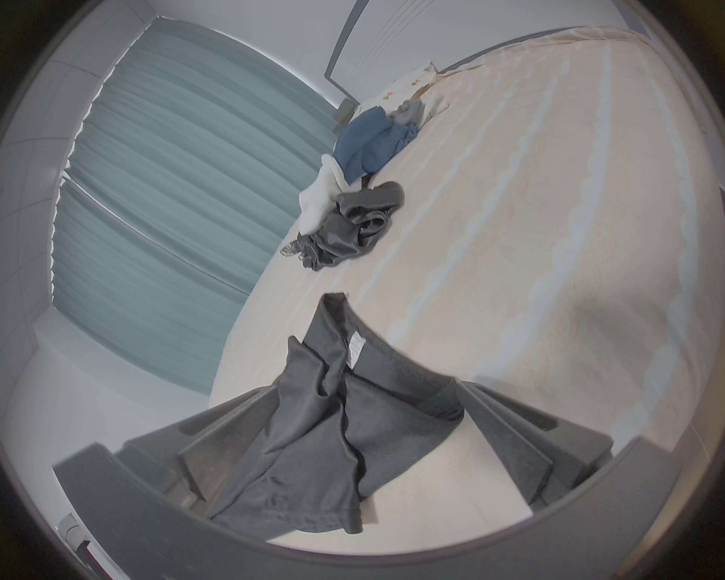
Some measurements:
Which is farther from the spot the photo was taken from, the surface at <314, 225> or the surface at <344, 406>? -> surface at <314, 225>
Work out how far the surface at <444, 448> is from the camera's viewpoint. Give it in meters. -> 0.09
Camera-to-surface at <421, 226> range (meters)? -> 0.20
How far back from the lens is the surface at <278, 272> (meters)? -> 0.73
